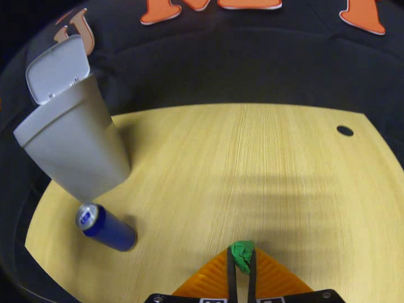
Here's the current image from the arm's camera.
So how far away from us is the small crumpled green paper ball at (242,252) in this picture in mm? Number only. 115
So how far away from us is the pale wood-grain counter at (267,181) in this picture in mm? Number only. 255
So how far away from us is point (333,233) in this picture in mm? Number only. 165
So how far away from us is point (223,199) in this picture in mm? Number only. 249
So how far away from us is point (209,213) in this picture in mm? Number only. 236
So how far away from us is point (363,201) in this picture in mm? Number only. 182
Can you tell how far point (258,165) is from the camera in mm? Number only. 281
